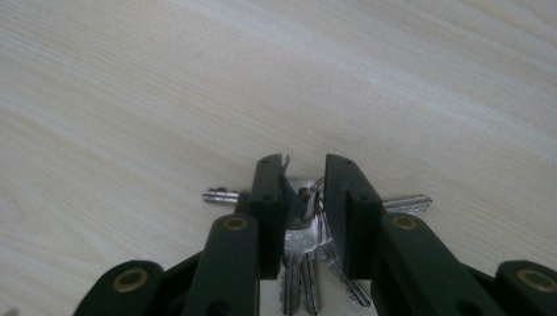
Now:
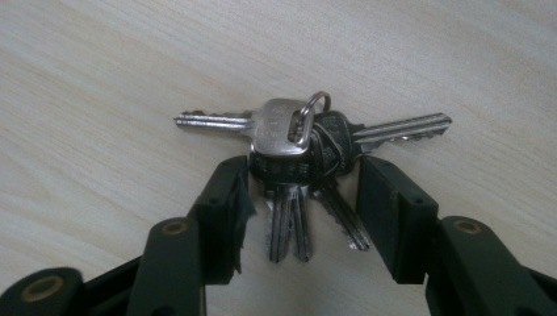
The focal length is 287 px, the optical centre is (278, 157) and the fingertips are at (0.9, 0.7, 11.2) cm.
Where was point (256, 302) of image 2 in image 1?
out of view
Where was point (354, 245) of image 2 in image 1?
[357, 302]
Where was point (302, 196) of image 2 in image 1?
[310, 259]
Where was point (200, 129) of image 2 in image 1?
[223, 204]
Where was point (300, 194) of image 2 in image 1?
[307, 257]
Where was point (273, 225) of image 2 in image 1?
[286, 284]
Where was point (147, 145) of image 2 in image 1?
[178, 216]
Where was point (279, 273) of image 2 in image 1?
out of view
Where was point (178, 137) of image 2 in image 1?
[204, 209]
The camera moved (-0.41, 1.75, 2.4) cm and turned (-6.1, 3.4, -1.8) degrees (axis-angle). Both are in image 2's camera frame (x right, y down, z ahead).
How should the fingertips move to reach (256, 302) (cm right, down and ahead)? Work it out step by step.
Match in image 1: out of view, so can't triangulate
Depth by eye ≈ 12.8 cm
Right of the camera = (x − centre x) × depth ÷ focal length = (256 − 278) × 12.8 ÷ 287 = -1.0 cm
Down from the camera = (y − centre y) × depth ÷ focal length = (302 − 157) × 12.8 ÷ 287 = 6.5 cm
Offset = (right, down, depth) − fingertips = (-1.0, 6.5, 12.8) − (0.9, 0.7, 11.2) = (-1.9, 5.8, 1.6) cm
Between the fingers? no
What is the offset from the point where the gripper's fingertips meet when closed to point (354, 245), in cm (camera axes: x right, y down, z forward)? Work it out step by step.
Match in image 1: (357, 302)
Lens distortion: small
Without the rotation = (357, 302) rotated by (6.1, -3.4, 1.8) degrees = (332, 266)
Shift in x = 332 − 354 = -22 px
Pixels from centre = 332 − 278 = 54 px
Depth = (focal length × move right − pixels from centre × move ahead) ÷ shift = (287 × (-0.41) − 54 × 2.4) ÷ (-22) = (-117.67 − 129.6) ÷ (-22) = -247.27 ÷ (-22) = 11.2 cm
Right of the camera = (x − centre x) × depth ÷ focal length = (354 − 278) × 11.2 ÷ 287 = 3.0 cm
Down from the camera = (y − centre y) × depth ÷ focal length = (245 − 157) × 11.2 ÷ 287 = 3.4 cm
Offset = (right, down, depth) − fingertips = (3.0, 3.4, 11.2) − (0.9, 0.7, 11.2) = (2.1, 2.7, 0.0) cm
Between the fingers? no
